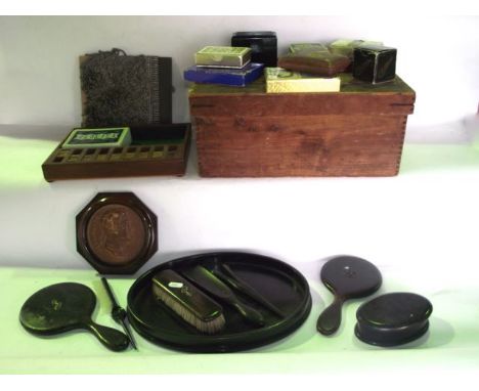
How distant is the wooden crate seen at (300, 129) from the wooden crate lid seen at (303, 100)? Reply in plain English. Best guess: 0.05 meters.
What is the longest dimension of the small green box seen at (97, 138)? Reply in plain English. around 0.11 meters
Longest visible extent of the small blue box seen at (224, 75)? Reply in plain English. Roughly 0.13 meters.
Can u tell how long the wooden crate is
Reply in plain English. 0.33 meters end to end.
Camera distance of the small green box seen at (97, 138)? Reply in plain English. Maybe 1.35 meters.
